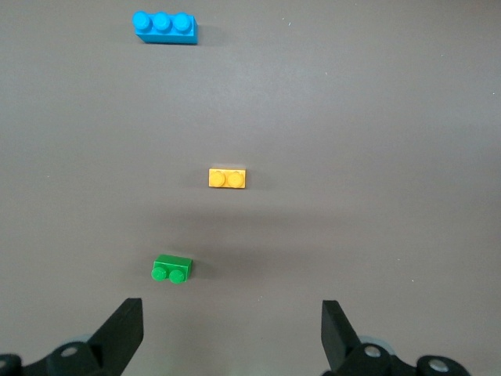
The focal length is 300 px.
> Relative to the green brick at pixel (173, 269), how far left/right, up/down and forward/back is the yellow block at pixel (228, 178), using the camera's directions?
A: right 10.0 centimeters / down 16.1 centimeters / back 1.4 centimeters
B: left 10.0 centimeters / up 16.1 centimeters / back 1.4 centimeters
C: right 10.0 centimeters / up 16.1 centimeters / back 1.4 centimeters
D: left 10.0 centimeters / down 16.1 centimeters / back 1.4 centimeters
C
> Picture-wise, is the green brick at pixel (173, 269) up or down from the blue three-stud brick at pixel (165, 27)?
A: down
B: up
A
